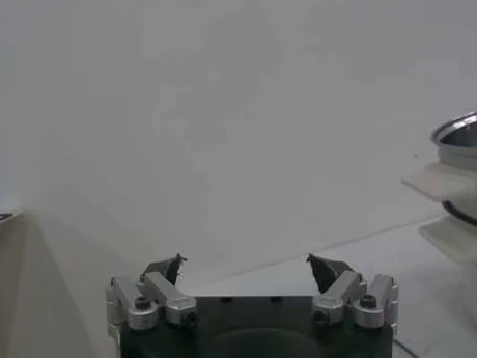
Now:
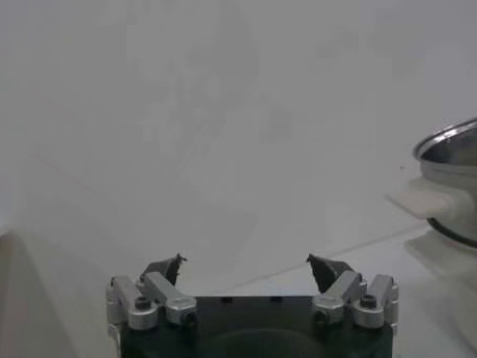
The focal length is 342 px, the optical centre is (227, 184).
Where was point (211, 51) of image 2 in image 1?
[227, 35]
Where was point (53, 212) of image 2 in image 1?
[67, 192]
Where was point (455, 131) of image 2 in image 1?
[476, 117]
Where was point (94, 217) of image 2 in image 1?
[108, 199]
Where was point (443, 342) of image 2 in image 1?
[454, 329]
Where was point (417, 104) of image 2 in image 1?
[434, 93]
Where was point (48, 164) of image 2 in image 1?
[63, 145]
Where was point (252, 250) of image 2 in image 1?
[263, 236]
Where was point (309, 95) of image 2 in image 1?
[325, 82]
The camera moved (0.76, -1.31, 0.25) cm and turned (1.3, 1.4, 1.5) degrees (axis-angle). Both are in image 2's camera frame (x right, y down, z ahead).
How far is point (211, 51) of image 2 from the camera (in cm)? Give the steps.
Same point in image 1: (227, 35)
Lens distortion: small
Corrected for the turn = (227, 35) rotated by (-1.3, -1.4, -1.5) degrees = (215, 44)
Parallax in y = 44 − 51 = -7 px, too small to triangulate
Depth ≈ 59.5 cm
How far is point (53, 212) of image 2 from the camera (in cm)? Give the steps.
Same point in image 1: (67, 192)
Lens distortion: small
Corrected for the turn = (67, 192) rotated by (-1.3, -1.4, -1.5) degrees = (57, 204)
Parallax in y = 204 − 212 = -8 px, too small to triangulate
Depth ≈ 63.7 cm
